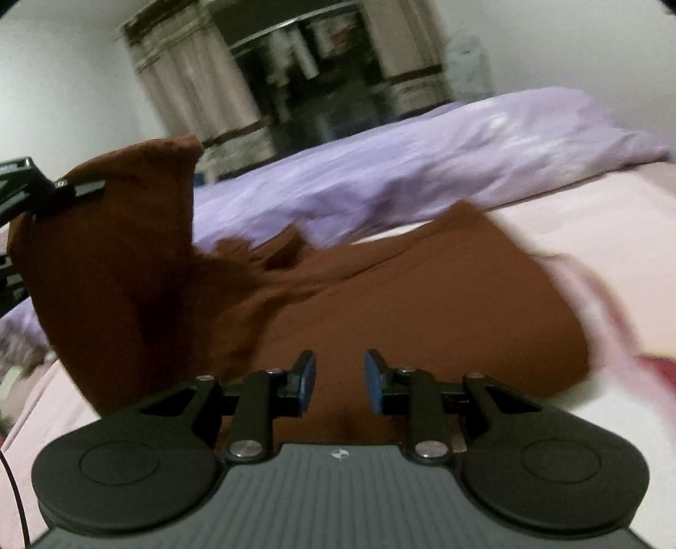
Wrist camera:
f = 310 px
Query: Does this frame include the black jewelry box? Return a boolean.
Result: False
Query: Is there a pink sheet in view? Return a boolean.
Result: True
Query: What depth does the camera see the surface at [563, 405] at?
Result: 0.16 metres.
